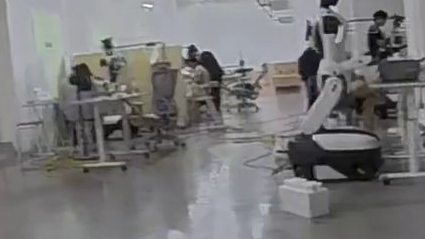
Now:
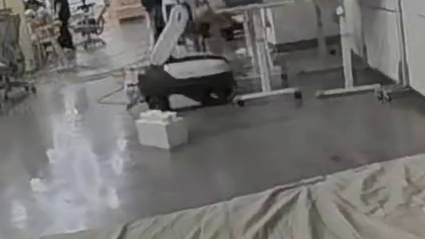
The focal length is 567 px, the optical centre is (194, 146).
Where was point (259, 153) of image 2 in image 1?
[399, 233]
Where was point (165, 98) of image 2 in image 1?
[311, 168]
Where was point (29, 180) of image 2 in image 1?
[167, 230]
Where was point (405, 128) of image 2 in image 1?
out of view
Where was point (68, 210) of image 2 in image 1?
out of view
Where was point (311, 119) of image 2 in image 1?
out of view
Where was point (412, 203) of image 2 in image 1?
out of view
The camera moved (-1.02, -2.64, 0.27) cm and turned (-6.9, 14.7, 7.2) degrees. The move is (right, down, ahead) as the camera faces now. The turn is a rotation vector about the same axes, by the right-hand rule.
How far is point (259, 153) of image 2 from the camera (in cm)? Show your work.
Same point in image 1: (399, 233)
Lens distortion: too large to triangulate
Depth by eye ≈ 310.2 cm
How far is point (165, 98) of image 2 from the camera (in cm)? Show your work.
Same point in image 1: (311, 168)
Lens distortion: small
Without the rotation = (311, 168) rotated by (6.9, -14.7, -7.2) degrees = (162, 94)
Parallax in y = 94 - 98 = -4 px, too small to triangulate
Depth by eye ≈ 423.0 cm
